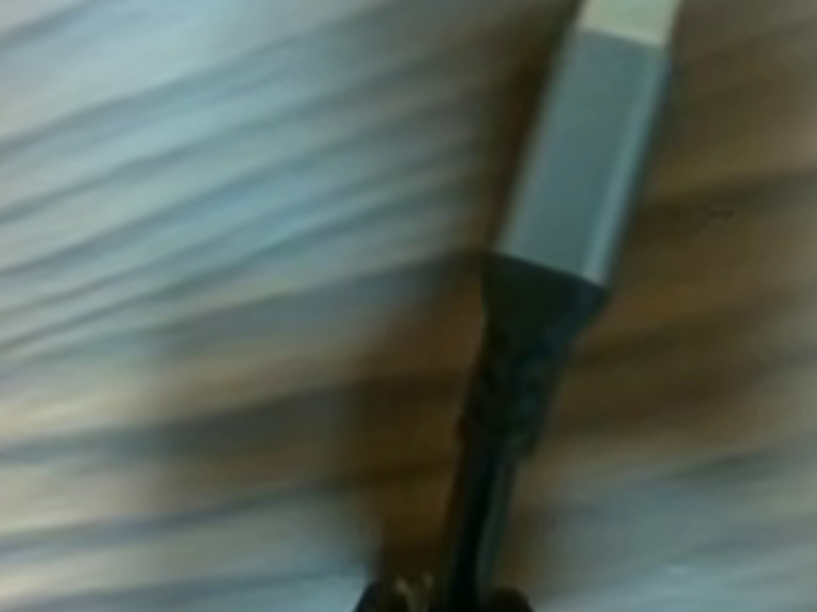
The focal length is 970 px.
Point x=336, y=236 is 0 mm above the table.
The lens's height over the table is 88 mm.
